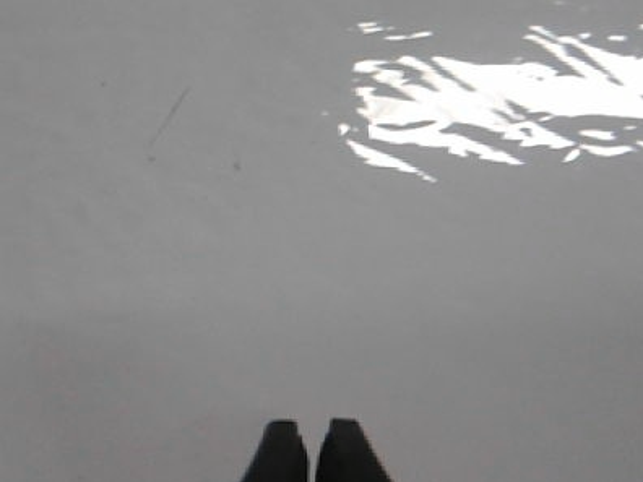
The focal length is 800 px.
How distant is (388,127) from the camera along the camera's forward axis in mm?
178

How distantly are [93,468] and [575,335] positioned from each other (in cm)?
10.1

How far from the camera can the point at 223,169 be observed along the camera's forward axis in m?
0.176

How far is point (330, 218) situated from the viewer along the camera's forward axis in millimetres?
172

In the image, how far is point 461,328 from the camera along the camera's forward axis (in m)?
0.165

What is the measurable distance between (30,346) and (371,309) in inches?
2.82

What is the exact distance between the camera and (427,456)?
0.159m

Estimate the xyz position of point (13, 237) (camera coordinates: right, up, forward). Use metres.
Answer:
(-0.067, 0.001, 0.173)

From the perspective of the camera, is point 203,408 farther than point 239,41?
No

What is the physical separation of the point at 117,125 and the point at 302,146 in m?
0.042

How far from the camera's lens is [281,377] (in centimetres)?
16.4

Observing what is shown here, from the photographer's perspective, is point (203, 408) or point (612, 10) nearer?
point (203, 408)

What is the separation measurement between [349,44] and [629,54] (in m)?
0.062

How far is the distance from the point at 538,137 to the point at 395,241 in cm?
3.9

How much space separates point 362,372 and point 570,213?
0.182 ft

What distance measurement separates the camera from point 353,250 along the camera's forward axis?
170 mm

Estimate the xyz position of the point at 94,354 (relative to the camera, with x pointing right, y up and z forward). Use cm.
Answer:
(-4.7, -2.4, 16.6)

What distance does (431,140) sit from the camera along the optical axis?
17.7cm

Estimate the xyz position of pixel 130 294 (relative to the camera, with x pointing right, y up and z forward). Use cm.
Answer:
(-4.0, -1.1, 16.9)

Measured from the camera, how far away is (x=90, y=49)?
0.603 feet
